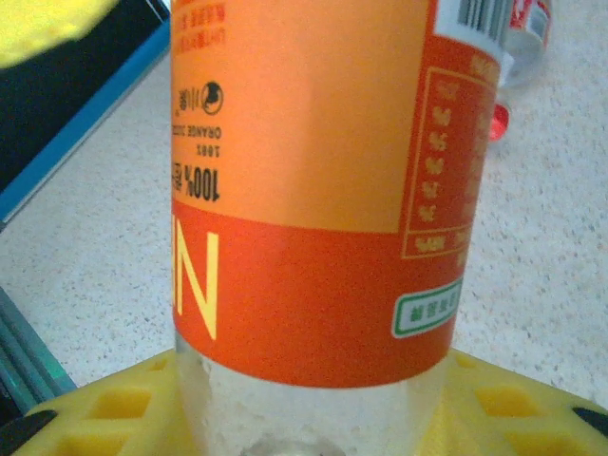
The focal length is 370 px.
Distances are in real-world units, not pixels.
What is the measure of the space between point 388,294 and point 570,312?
26.6cm

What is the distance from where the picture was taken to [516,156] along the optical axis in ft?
1.049

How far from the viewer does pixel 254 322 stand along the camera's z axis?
53mm

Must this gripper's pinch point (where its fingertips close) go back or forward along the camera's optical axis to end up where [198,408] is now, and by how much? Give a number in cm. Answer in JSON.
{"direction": "back", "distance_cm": 3.0}

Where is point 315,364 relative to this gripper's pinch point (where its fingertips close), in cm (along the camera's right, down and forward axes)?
(0.0, -1.6, -4.0)

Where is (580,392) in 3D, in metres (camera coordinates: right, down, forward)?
(0.173, 0.101, 0.231)

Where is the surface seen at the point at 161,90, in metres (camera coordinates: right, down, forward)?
(-0.214, -0.209, 0.547)

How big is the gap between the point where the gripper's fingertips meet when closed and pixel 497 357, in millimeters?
214

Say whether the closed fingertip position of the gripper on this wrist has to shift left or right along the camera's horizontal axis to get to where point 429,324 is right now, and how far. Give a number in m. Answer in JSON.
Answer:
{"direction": "right", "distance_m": 0.019}

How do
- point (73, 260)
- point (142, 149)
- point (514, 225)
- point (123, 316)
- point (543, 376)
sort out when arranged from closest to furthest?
point (543, 376)
point (514, 225)
point (123, 316)
point (73, 260)
point (142, 149)

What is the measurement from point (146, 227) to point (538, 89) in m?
0.425

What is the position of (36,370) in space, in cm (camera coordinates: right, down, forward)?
(-28.5, 14.7, 39.0)

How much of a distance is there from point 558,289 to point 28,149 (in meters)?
0.724

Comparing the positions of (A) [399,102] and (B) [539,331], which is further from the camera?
(B) [539,331]

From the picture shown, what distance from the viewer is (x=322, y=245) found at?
0.163ft

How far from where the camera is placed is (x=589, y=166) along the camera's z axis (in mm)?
295

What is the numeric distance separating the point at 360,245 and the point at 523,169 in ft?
1.050

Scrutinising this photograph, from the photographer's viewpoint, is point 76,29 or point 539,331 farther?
point 539,331

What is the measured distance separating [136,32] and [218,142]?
738 millimetres

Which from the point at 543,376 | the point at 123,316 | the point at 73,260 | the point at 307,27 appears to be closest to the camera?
the point at 307,27

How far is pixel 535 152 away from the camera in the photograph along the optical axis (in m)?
0.316

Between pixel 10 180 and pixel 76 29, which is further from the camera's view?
pixel 10 180

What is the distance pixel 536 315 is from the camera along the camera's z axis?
258mm

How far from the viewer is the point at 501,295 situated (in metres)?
0.272

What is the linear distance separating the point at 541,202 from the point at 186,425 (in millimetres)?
315

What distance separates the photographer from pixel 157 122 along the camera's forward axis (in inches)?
20.25

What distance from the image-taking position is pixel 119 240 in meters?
0.427
